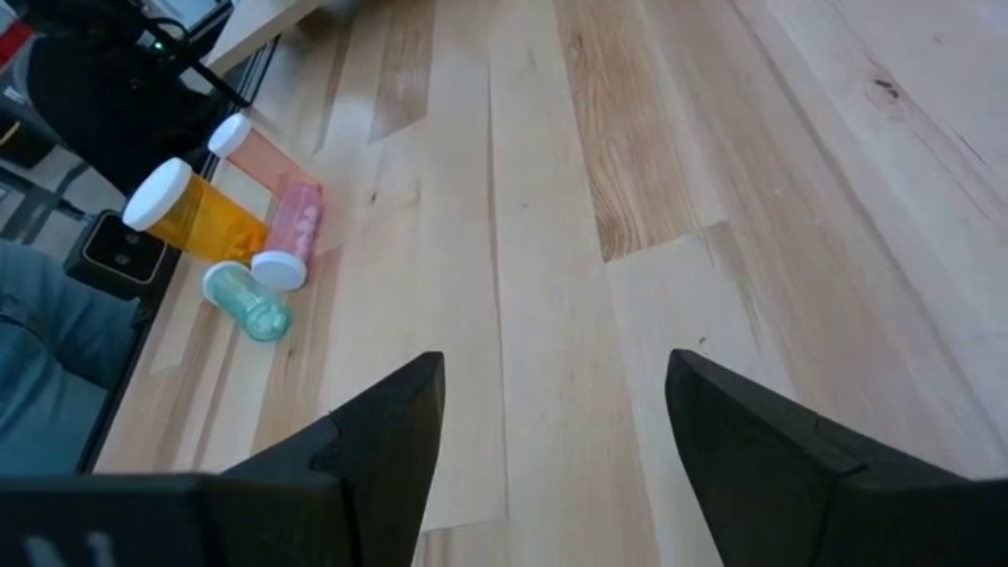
What's the distance to the wide white cap at pixel (277, 268) from the camera position? Use inches.
10.4
What's the wide white cap at pixel (277, 268)'s width? Use inches.
1.0
